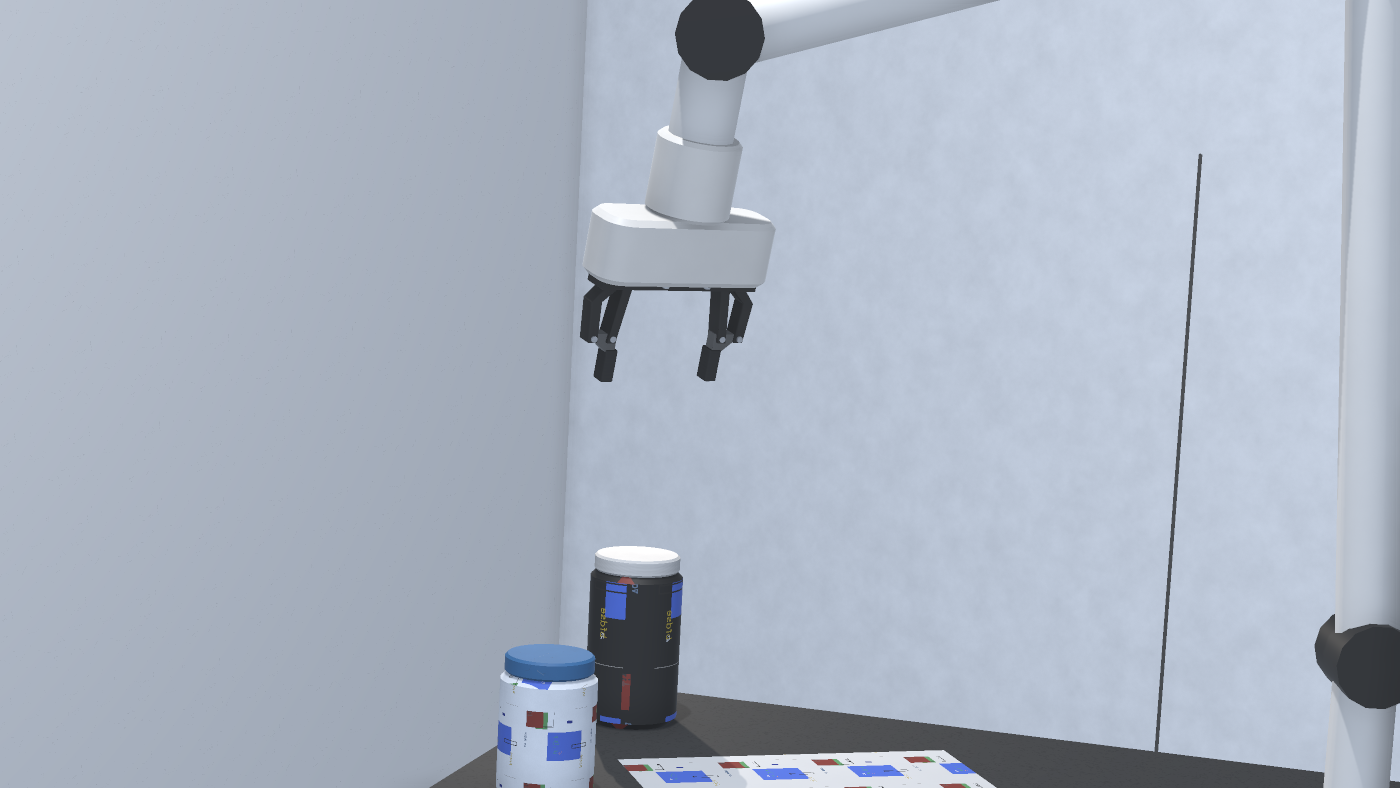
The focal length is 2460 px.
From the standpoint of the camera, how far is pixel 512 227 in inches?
205.53

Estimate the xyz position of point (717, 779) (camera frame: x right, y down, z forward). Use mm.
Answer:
(14, 319, 2040)

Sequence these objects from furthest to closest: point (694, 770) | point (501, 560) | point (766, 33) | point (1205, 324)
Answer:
point (501, 560) → point (1205, 324) → point (694, 770) → point (766, 33)

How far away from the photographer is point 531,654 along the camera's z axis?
1954mm

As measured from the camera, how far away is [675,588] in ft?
7.171

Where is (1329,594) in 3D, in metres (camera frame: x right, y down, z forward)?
(1.096, 0.349, 4.287)

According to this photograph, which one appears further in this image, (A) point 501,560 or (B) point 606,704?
(A) point 501,560

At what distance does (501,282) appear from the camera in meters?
5.214

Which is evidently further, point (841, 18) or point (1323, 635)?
point (1323, 635)

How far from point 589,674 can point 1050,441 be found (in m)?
2.792

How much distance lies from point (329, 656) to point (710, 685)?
2.667 ft

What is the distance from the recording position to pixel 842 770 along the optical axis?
2087 mm

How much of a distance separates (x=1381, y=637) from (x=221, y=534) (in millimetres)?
3273

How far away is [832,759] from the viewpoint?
6.957ft

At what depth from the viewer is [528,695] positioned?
75.87 inches

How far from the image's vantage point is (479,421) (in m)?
5.211

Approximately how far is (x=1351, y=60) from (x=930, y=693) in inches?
127.05

